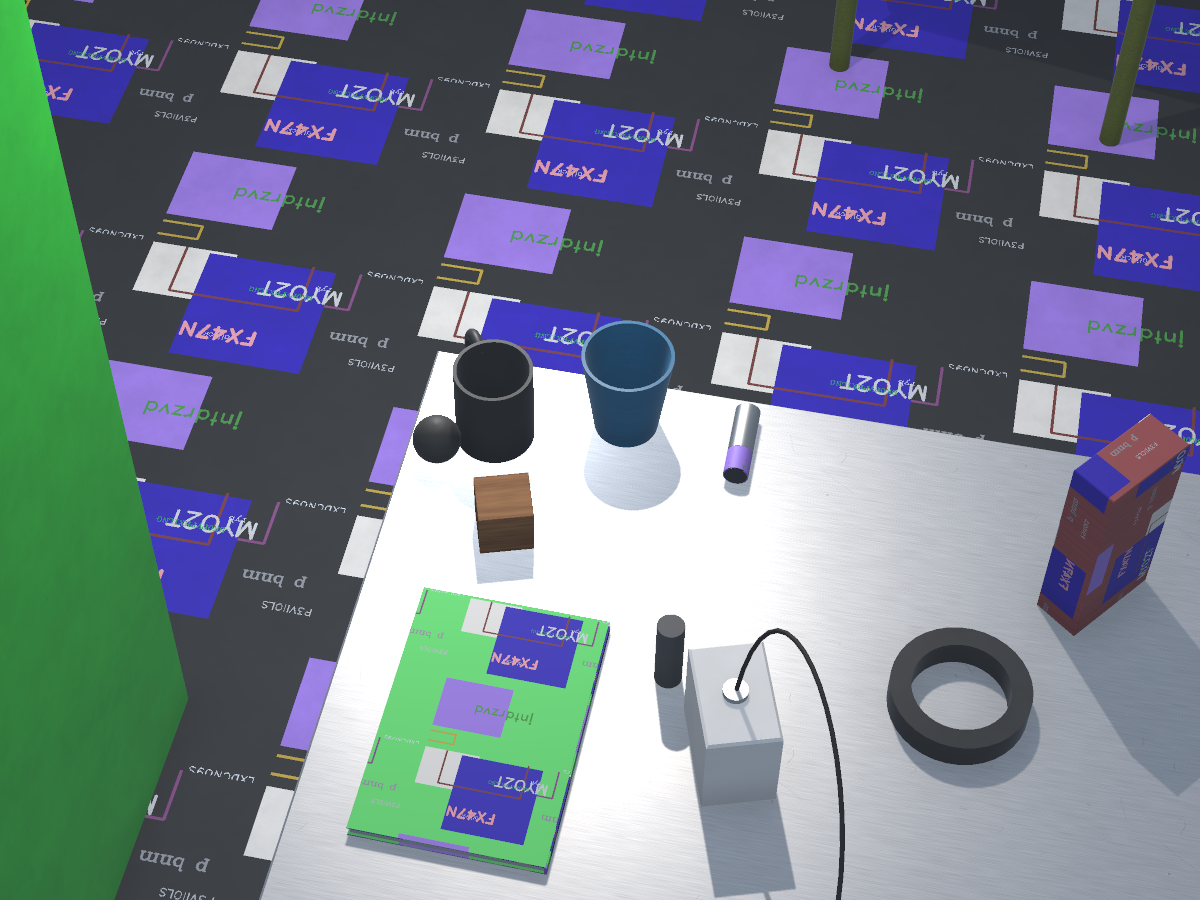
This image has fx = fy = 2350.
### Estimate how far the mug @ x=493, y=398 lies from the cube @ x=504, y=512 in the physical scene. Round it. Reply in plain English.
The distance from the cube @ x=504, y=512 to the mug @ x=493, y=398 is 0.1 m.

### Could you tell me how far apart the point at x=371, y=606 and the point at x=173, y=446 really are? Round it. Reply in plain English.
The direct distance between the point at x=371, y=606 and the point at x=173, y=446 works out to 1.0 m.

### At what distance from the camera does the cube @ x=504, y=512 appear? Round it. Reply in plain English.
The picture puts the cube @ x=504, y=512 at a depth of 1.8 m.

